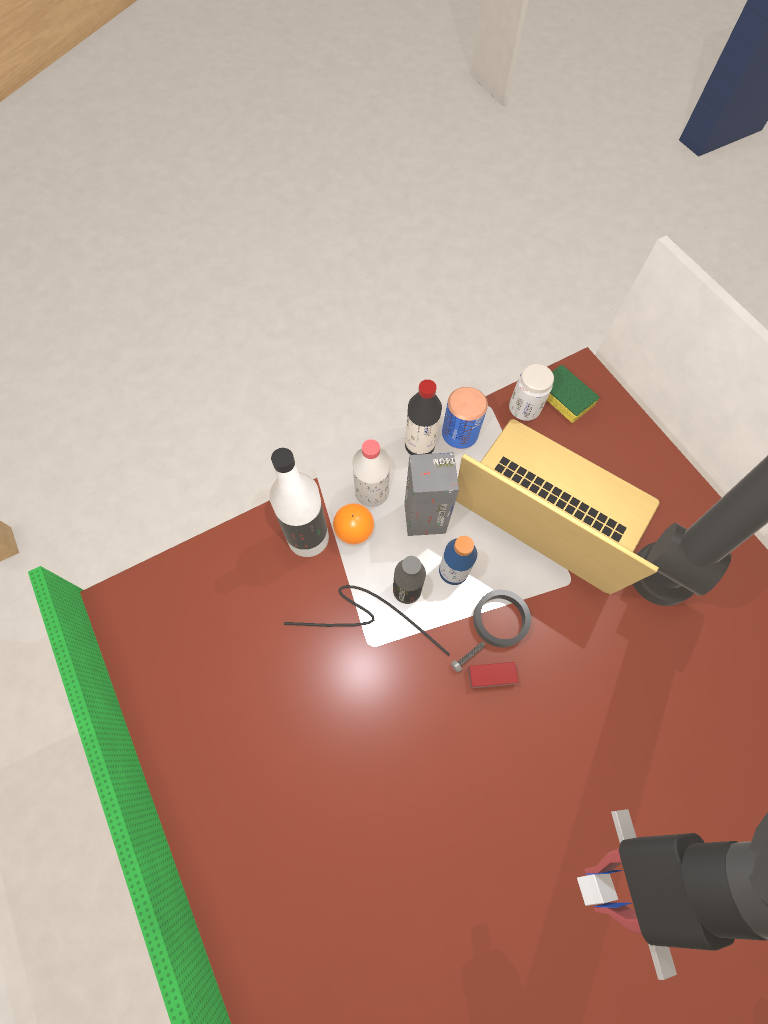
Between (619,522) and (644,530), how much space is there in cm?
4.7

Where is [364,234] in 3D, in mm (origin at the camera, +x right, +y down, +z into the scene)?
(-93, -1323, 2615)

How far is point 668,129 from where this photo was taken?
2956mm

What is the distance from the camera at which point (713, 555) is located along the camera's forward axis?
2.729 feet

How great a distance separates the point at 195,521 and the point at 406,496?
1.264 m

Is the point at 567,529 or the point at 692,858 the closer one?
the point at 692,858

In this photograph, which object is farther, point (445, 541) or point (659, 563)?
point (445, 541)

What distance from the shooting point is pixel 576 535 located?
838mm

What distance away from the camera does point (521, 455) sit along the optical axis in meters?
1.075

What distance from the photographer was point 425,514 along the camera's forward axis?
0.929 metres

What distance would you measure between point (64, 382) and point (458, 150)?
2264 mm

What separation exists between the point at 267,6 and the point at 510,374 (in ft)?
10.045

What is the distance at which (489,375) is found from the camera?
229.0 centimetres

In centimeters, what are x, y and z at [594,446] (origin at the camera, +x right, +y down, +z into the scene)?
(42.2, -13.1, 109.9)

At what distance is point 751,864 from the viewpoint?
0.426 metres

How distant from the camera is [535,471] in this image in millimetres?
1061

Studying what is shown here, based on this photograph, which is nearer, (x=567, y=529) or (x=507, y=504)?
(x=567, y=529)
